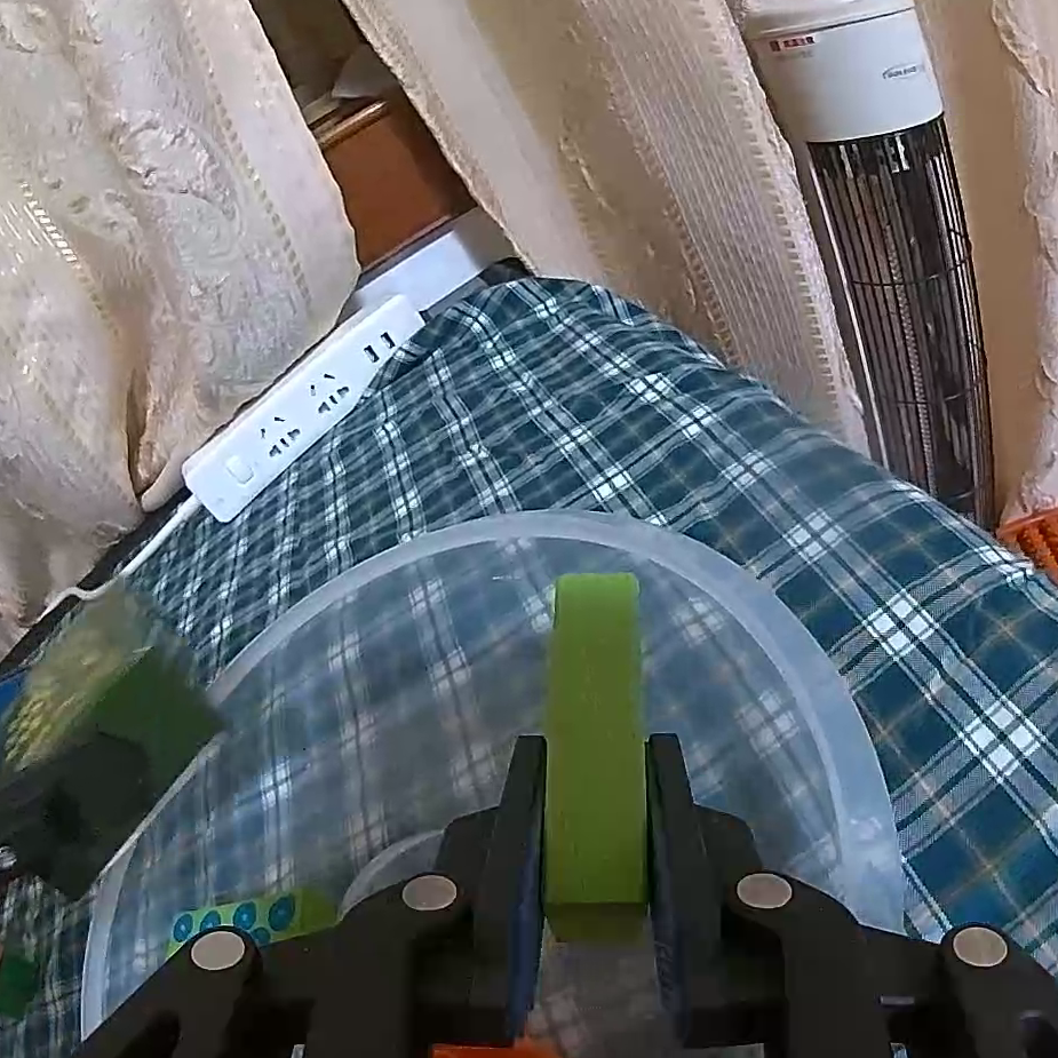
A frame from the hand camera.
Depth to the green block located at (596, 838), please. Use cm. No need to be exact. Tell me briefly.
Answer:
9 centimetres or so.
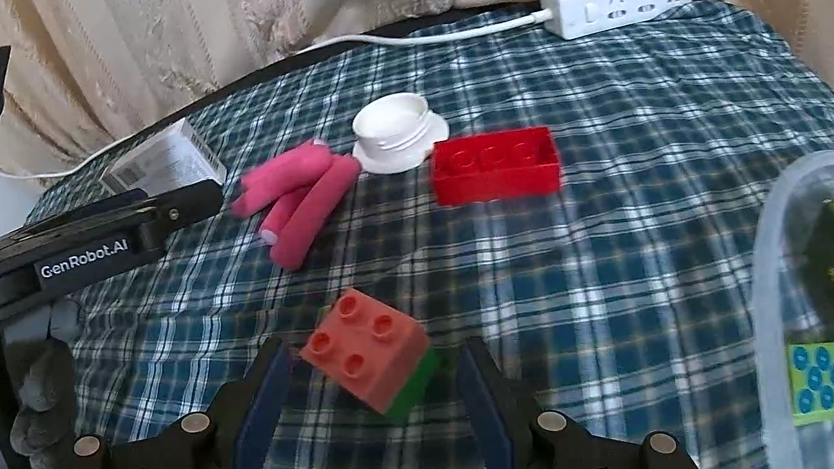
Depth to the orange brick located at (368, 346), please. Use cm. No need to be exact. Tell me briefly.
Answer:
12 centimetres or so.
